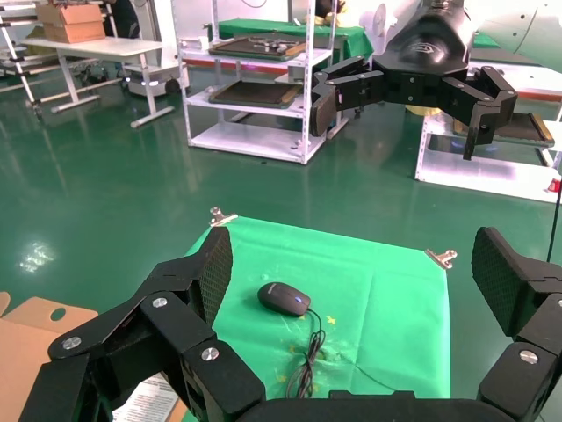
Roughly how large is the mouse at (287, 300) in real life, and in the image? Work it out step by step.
Real size: about 9.8 cm
Edges: (260, 289), (307, 309)
Apparent size = sqrt((307 - 260)^2 + (309 - 289)^2) = 51 px
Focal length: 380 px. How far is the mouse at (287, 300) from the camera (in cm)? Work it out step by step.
Depth = focal length * real size / apparent size = 380 * 9.8 / 51 = 73.0 cm
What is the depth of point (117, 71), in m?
4.58
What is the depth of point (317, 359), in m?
0.64
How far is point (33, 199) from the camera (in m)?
2.27
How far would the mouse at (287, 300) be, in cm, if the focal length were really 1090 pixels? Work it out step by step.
Depth = focal length * real size / apparent size = 1090 * 9.8 / 51 = 209.5 cm
